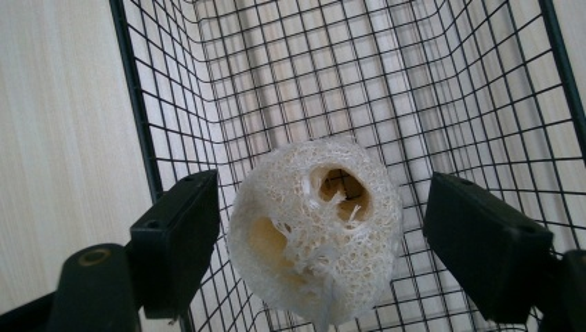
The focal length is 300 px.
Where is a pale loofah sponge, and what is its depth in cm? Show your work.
Location: (314, 235)
Edges: (279, 307), (357, 146)
Apparent size = √((357 - 279)² + (307 - 146)²) = 179 px
Actual size ≈ 5.9 cm
Depth = focal length · actual size / apparent size = 300 · 5.9 / 179 = 9.9 cm
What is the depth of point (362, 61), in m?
0.18
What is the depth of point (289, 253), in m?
0.10
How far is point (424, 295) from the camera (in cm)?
17.3
